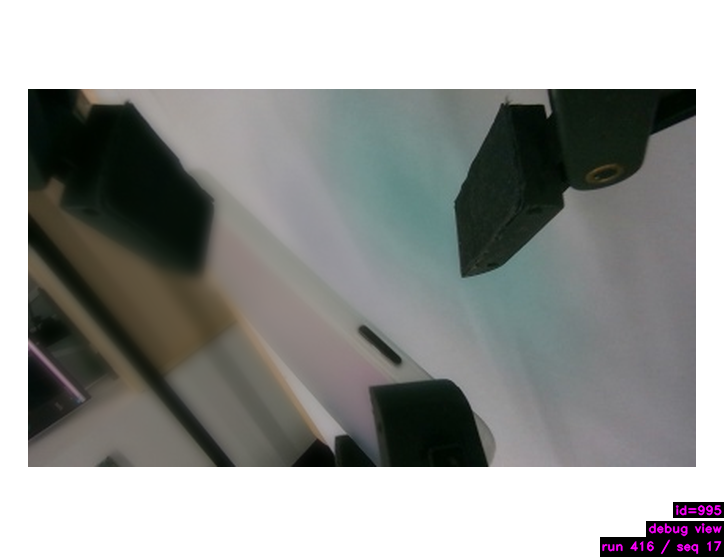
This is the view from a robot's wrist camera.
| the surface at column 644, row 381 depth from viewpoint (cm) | 16.1 |
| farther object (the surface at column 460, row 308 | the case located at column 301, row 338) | surface at column 460, row 308 |
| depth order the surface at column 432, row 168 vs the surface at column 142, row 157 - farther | surface at column 432, row 168 |
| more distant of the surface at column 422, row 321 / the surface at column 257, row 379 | surface at column 257, row 379 |
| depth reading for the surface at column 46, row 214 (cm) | 108.1 |
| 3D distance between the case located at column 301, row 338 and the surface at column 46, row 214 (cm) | 138.1 |
